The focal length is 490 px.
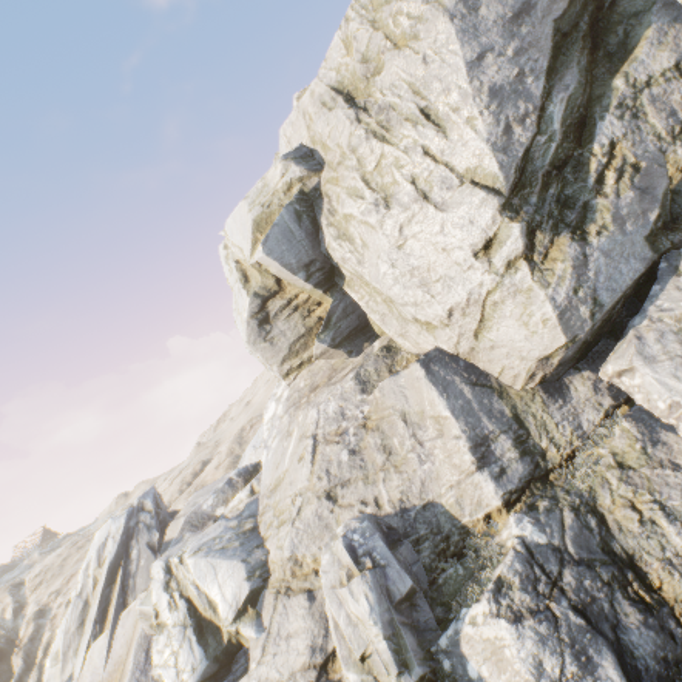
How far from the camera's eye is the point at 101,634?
21.1 m

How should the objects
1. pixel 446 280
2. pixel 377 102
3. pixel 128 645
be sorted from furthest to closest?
pixel 128 645, pixel 377 102, pixel 446 280

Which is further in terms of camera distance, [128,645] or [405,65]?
[128,645]

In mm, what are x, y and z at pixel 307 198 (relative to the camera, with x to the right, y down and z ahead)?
(-1243, -5724, 19431)

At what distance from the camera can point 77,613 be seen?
903 inches

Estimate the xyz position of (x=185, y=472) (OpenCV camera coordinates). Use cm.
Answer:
(-1331, 1133, 4559)

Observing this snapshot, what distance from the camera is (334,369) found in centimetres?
2024

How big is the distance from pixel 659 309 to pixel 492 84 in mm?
7464

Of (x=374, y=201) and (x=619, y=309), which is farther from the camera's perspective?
(x=374, y=201)

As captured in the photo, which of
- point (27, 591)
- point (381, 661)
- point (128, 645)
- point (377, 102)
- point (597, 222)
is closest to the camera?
point (381, 661)

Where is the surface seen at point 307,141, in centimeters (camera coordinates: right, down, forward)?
(-130, -832, 2010)

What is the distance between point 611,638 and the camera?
9676 mm

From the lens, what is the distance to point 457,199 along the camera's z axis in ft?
43.9

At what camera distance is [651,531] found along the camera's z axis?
10572 mm

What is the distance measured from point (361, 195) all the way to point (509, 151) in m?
5.38

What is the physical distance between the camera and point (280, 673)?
13642 mm

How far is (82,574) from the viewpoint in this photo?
2416cm

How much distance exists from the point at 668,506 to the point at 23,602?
45.6 m

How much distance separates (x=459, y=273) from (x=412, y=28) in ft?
25.6

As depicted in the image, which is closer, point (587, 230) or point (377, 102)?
point (587, 230)

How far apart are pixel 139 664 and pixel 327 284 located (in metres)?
14.6

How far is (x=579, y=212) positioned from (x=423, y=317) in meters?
5.52

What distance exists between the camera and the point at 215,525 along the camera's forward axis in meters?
19.4
